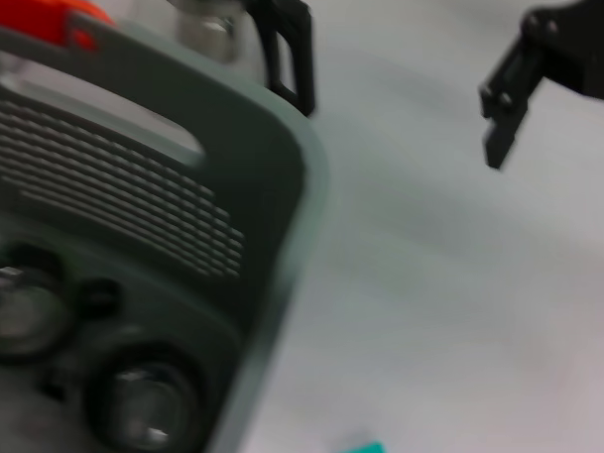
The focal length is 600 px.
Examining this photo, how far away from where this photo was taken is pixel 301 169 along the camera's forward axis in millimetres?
240

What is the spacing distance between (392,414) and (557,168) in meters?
0.269

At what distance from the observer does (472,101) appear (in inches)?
21.52

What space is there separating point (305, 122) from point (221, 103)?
0.038 m

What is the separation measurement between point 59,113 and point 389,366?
25.3cm

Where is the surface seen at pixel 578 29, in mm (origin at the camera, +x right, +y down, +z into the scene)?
(132, -95, 295)

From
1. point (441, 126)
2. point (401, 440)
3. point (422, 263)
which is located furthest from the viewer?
point (441, 126)

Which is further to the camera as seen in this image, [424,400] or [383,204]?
[383,204]

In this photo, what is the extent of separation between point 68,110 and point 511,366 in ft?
1.054

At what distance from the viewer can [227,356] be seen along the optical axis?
382 millimetres

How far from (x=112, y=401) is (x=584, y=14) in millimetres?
322

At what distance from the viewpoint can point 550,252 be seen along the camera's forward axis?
0.473 metres

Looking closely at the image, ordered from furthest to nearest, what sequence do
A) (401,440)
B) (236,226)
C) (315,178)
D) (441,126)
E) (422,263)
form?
1. (441,126)
2. (422,263)
3. (401,440)
4. (236,226)
5. (315,178)

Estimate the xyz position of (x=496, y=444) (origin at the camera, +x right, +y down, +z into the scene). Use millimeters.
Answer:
(122, 137, 386)

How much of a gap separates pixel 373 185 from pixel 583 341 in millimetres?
187

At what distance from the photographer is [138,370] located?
360 millimetres

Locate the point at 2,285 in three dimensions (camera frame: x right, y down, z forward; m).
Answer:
(-0.182, 0.036, 0.367)

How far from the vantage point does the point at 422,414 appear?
38.8 cm

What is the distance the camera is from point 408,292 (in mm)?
432

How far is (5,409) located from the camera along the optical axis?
345 millimetres

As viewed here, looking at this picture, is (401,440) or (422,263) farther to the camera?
(422,263)

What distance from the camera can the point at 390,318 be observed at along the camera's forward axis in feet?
1.375
